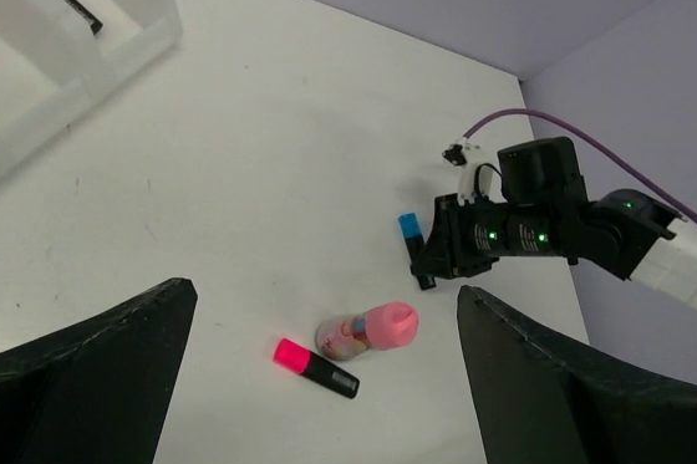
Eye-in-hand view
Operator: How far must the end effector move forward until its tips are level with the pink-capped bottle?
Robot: About 13.6 cm along the axis.
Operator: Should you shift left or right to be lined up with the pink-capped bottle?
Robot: Confirmed: right.
